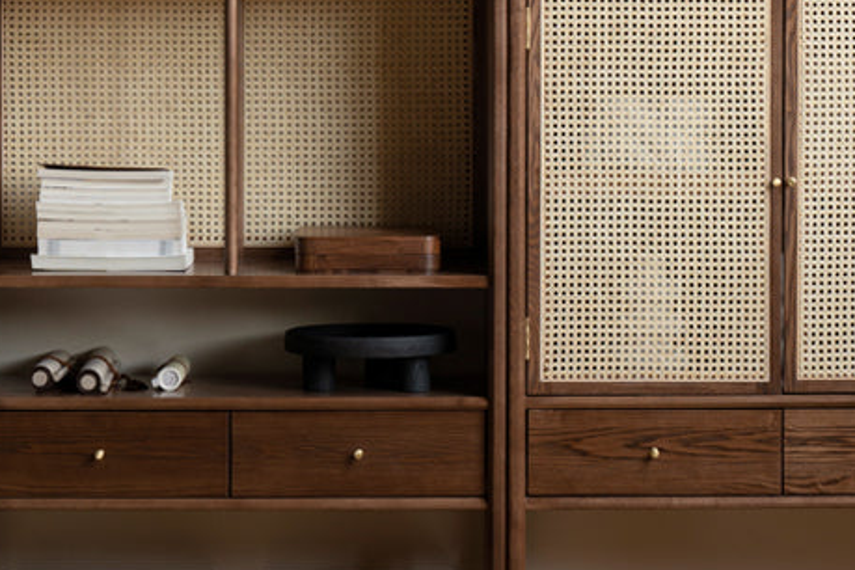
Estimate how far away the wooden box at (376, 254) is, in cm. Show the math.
Opposite edges: (295, 251), (440, 251)
Physical span: about 25.3 cm
Apparent span = 440 - 295 = 145 px
Focal length: about 1860 px
Depth = focal length * physical span / apparent span = 1860 * 25.3 / 145 = 324.5 cm
